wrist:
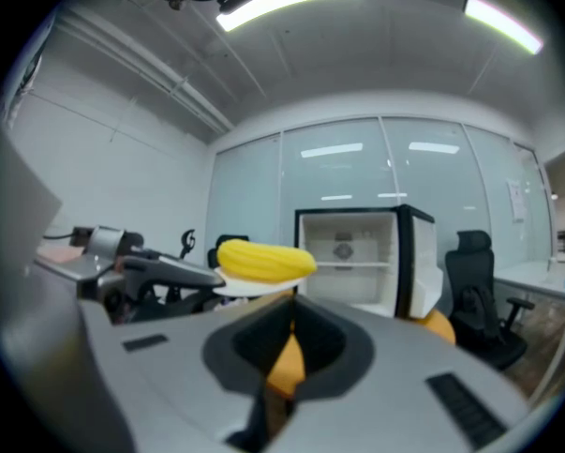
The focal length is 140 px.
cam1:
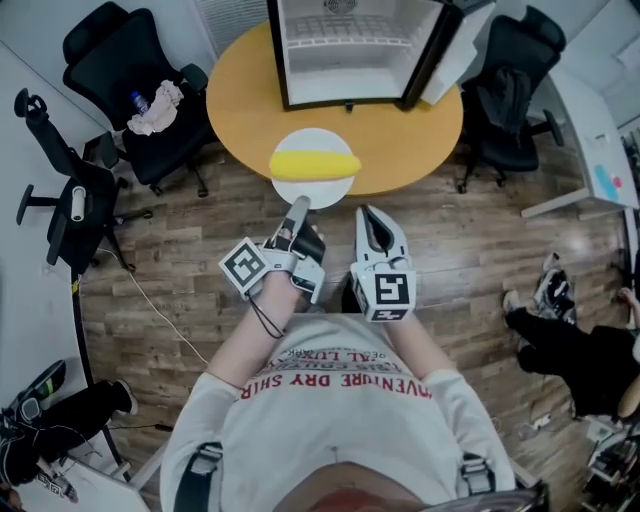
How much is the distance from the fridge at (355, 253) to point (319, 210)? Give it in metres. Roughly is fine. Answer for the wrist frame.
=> Straight line: 0.3 meters.
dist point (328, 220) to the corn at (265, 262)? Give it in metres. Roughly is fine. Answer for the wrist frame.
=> The distance is about 0.4 meters.
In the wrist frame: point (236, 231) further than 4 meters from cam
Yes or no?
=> No.
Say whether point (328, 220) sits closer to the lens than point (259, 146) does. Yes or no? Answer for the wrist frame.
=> Yes.
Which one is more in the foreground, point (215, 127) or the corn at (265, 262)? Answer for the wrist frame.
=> It's the corn at (265, 262).
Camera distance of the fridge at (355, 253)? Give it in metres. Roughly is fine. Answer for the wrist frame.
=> It's roughly 0.6 meters from the lens.
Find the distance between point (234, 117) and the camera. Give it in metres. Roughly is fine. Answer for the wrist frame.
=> Approximately 1.8 meters.
